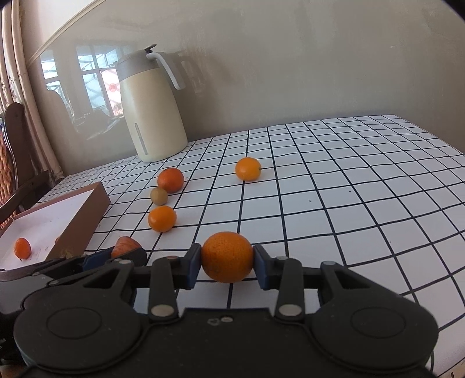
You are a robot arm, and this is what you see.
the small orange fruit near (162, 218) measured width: 3.3 centimeters.
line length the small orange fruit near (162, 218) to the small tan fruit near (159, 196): 6.6 centimeters.
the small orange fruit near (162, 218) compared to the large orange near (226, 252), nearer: The large orange.
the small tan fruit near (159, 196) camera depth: 29.5 centimeters.
